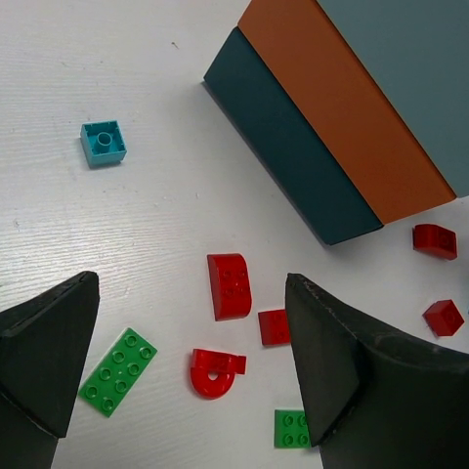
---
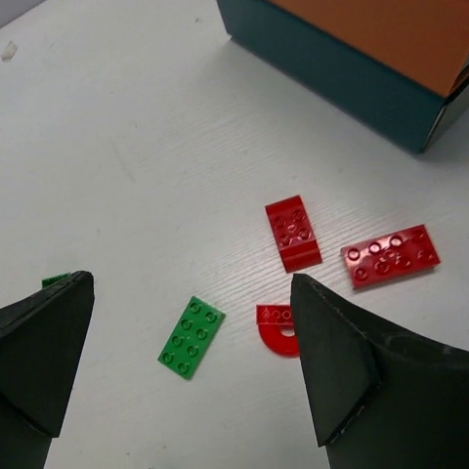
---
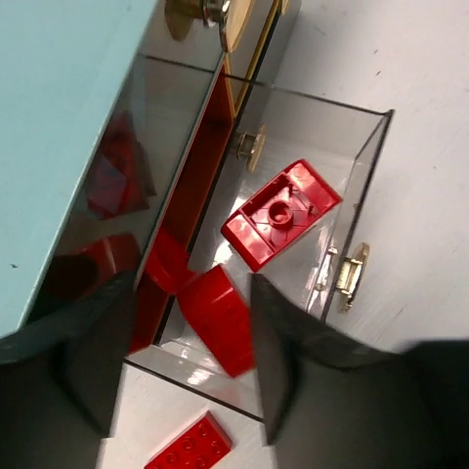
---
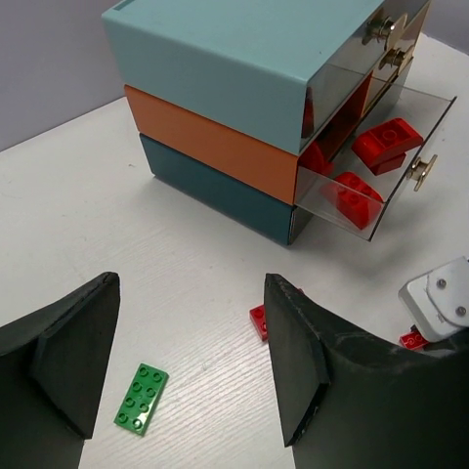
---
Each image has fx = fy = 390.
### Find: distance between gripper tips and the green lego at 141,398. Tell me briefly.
It measures 11.4 inches.

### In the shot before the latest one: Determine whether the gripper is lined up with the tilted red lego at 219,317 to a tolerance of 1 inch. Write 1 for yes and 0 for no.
0

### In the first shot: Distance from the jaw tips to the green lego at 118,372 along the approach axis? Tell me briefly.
1.1 inches in the pointing direction.

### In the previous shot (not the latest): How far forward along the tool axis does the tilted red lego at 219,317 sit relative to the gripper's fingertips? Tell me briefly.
About 0.9 inches, forward only.

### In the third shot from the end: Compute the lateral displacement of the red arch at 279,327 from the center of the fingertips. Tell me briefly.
It's 2.5 inches to the right.

